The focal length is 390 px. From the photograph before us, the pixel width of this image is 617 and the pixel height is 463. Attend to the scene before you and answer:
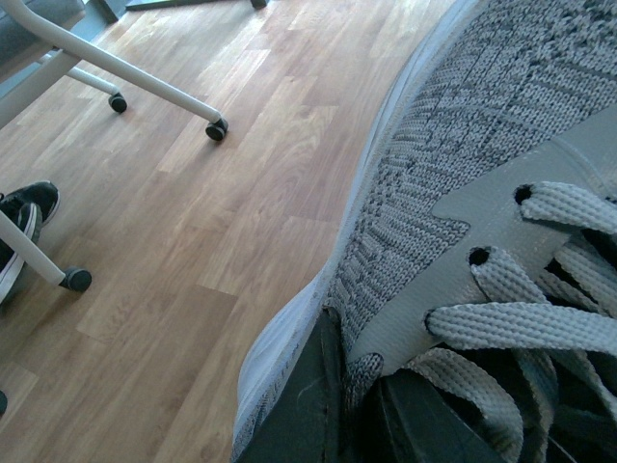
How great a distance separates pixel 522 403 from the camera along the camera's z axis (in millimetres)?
76

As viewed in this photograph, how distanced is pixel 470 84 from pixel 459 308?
0.051 metres

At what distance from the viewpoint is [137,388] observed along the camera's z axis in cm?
63.7

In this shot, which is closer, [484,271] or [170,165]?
[484,271]

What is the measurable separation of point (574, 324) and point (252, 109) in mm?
993

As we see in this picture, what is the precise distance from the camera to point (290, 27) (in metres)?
1.160

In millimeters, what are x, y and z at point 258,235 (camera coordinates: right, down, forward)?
(-94, -1, 732)

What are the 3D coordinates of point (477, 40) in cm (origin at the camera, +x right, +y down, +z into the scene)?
(4.0, -4.6, 8.9)

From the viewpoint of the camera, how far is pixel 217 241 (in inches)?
29.93

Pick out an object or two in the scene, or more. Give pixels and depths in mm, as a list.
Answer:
- grey sneaker [453,145]: 81 mm

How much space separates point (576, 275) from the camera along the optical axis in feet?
0.224

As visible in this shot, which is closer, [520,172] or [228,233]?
[520,172]

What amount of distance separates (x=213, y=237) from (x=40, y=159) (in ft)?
2.688

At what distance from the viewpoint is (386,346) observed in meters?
0.071

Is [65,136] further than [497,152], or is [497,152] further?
[65,136]

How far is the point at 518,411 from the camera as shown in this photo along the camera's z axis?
0.074m

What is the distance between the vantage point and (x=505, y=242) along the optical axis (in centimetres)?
6.8

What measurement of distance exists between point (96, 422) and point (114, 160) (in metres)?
0.703
